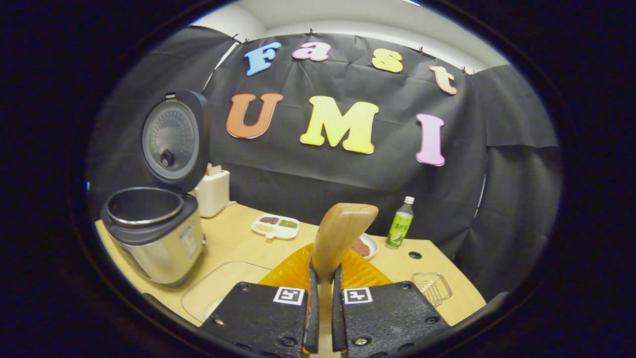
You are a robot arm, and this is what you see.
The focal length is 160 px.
Measure how far the green bottle at column 400, row 223 and the wooden spoon at column 343, row 228 are from each other.
(A) 1.017 m
(B) 0.226 m
(C) 0.479 m
(D) 2.159 m
(C) 0.479 m
Check whether the green bottle at column 400, row 223 lies at a greater depth than the wooden spoon at column 343, row 228.
(A) Yes
(B) No
(A) Yes
In this picture, how far from the camera is the white chopstick holder at column 212, row 191?
(A) 0.462 m
(B) 0.321 m
(A) 0.462 m
I'd like the distance from the camera to the point at column 398, row 111.
(A) 0.675 m
(B) 0.338 m
(A) 0.675 m
How far is the point at column 431, row 259 from where the picture was taken?
(A) 0.400 m
(B) 0.164 m
(C) 0.625 m
(D) 0.256 m
(A) 0.400 m
I'm trying to tell which is farther from the camera, the point at column 229, row 87 or the point at column 297, row 280.
(A) the point at column 297, row 280
(B) the point at column 229, row 87
(B) the point at column 229, row 87
Depth of the point at column 262, row 155 from the viewer?
(A) 0.429 m
(B) 0.735 m
(B) 0.735 m
Compared with the point at column 213, row 233, is the point at column 241, row 127 farther from the camera?
(A) No
(B) Yes
(B) Yes
